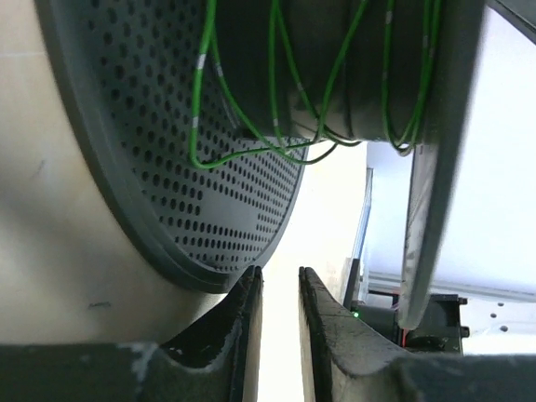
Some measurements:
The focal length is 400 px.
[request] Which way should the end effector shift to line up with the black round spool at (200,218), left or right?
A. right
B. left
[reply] B. left
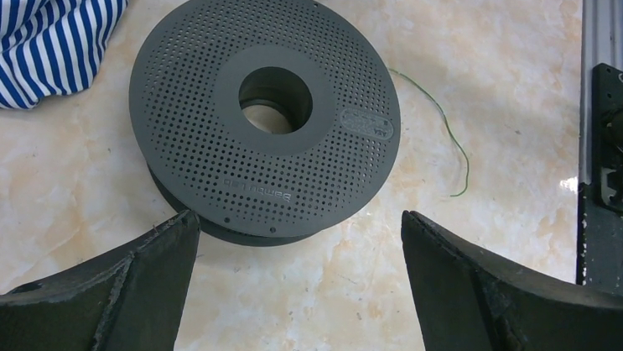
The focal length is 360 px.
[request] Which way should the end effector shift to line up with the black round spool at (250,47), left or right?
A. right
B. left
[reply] B. left
